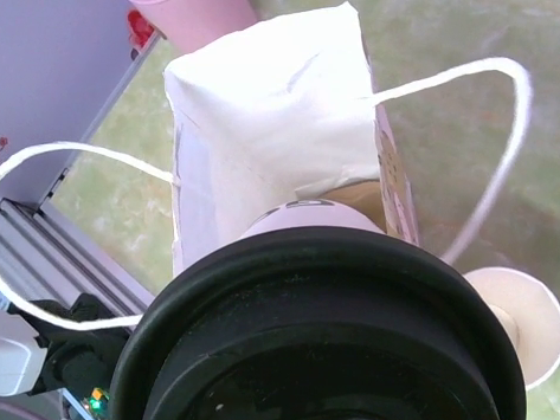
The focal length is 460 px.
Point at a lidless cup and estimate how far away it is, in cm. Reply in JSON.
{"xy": [519, 322], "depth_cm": 34.8}
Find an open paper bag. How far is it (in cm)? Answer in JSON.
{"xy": [268, 120], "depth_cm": 32.6}
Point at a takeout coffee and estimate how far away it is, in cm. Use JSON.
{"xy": [309, 391], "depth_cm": 7.9}
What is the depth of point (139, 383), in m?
0.093
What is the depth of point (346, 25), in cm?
24.4
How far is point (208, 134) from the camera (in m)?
0.296
